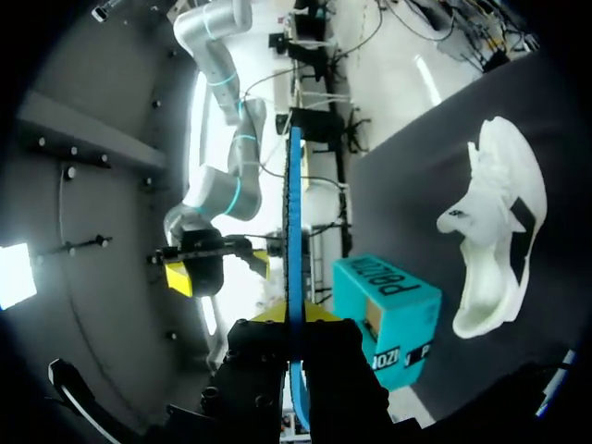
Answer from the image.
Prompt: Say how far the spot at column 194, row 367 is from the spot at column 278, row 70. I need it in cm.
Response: 616.5 centimeters.

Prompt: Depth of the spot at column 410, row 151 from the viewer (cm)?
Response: 40.4 centimeters.

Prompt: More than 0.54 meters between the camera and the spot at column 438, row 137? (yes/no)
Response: No.

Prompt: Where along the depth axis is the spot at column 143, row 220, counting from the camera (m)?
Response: 2.333 meters.

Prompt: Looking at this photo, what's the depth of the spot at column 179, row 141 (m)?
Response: 2.535 meters.

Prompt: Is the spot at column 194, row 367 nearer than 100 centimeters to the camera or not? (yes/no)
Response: No.

